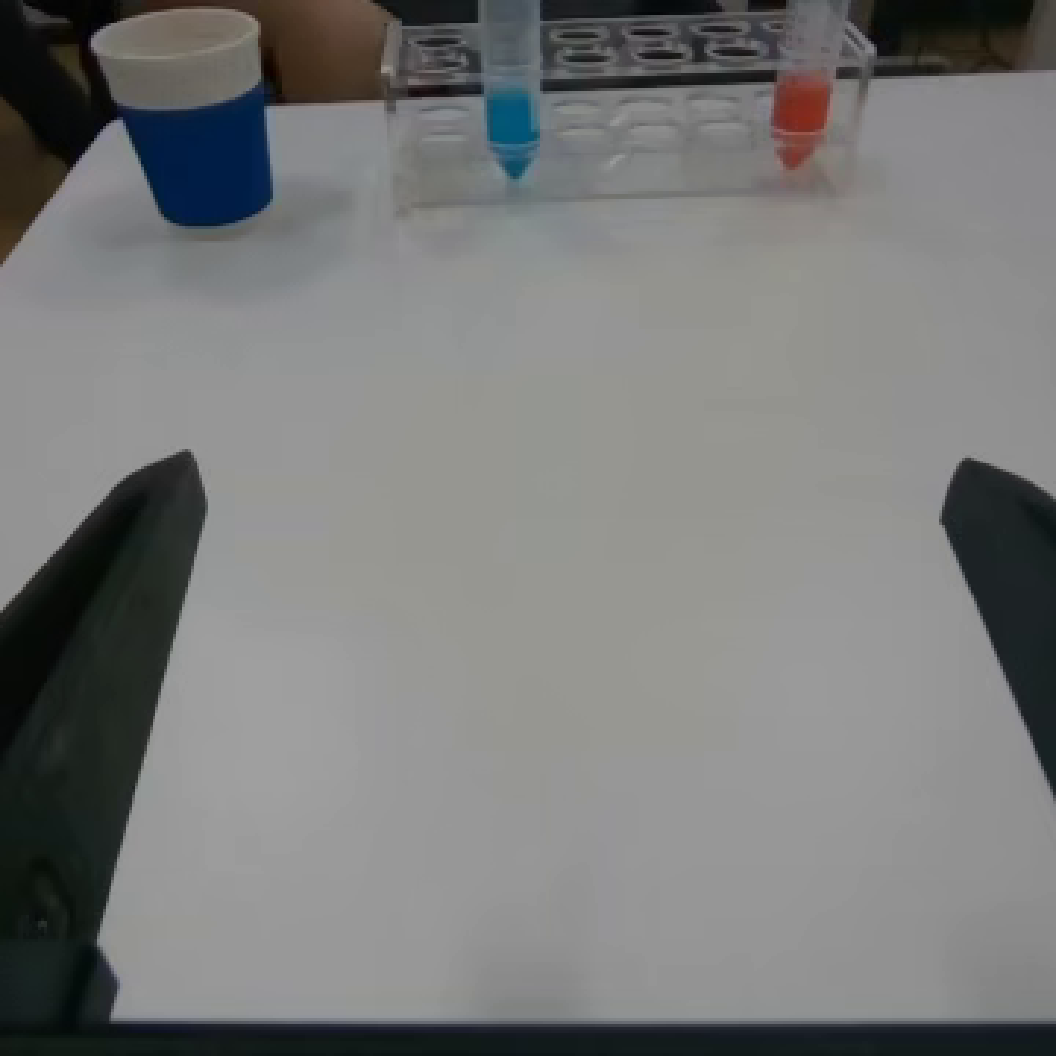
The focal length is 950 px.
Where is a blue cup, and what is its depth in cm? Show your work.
Location: (180, 57)
Edge pixels: (126, 126), (265, 108)
Size in the image = √((265 - 126)² + (126 - 108)²) = 140 px
Real size ≈ 6.4 cm
Depth = focal length × real size / size in the image = 950 × 6.4 / 140 = 43.4 cm
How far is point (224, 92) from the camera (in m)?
0.43
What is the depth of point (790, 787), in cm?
24.4
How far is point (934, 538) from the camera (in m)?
0.31
